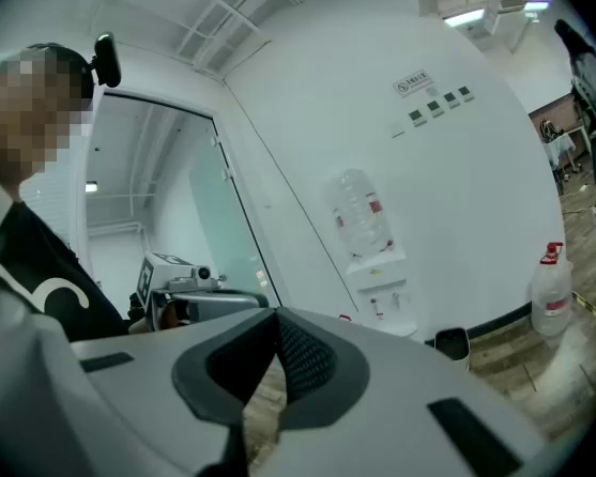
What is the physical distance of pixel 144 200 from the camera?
2.732m

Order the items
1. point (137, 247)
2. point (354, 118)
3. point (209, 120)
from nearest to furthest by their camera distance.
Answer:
point (354, 118) → point (209, 120) → point (137, 247)

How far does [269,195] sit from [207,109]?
0.940 meters

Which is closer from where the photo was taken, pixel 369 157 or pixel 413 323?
pixel 413 323

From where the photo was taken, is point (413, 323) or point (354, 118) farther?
point (354, 118)

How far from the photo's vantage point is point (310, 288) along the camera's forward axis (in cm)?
114.9

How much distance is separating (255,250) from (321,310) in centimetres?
63.9

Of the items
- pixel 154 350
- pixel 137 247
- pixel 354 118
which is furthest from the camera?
pixel 137 247

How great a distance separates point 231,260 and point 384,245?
3.623 feet

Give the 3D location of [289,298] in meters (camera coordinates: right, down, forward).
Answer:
(-0.057, 0.432, 1.120)

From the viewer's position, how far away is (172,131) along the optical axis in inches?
70.81

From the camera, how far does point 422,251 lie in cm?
84.3

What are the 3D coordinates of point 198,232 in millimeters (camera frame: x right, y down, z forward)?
(-1206, -65, 1751)

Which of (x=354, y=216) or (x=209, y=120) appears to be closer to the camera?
(x=354, y=216)

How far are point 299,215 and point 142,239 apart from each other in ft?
13.478

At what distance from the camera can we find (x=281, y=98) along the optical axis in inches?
40.56

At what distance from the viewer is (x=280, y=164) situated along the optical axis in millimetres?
1141

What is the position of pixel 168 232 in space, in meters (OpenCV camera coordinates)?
(-2.276, -0.088, 2.343)

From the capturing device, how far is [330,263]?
1077mm

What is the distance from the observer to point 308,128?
99.6 centimetres

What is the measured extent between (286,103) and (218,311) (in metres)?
1.429

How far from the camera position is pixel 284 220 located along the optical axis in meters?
1.204

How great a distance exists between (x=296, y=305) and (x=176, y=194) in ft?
7.626
